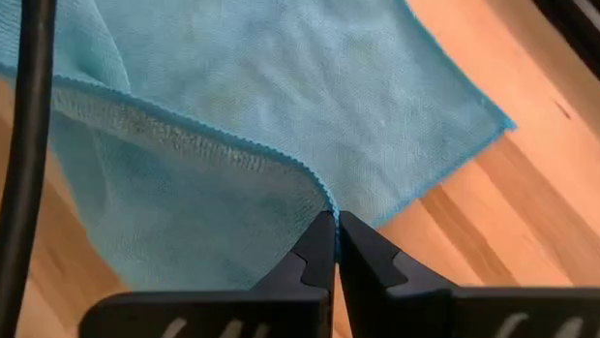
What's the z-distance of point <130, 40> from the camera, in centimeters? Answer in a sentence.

Along the camera's viewing axis, point <130, 40> is 19.7 cm out.

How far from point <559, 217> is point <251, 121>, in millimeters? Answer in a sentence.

Point <559, 217> lies at a distance from point <251, 121> of about 206 mm.

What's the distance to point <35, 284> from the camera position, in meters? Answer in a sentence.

The distance from the camera to point <35, 284> is 0.195 m.

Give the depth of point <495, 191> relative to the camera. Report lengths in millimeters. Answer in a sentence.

Measured from the camera, point <495, 191> is 197 mm away.

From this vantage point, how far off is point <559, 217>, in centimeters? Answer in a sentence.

From the viewpoint of this photo, point <559, 217> is 19.6 cm away.

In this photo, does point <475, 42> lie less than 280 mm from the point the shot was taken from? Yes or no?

Yes.

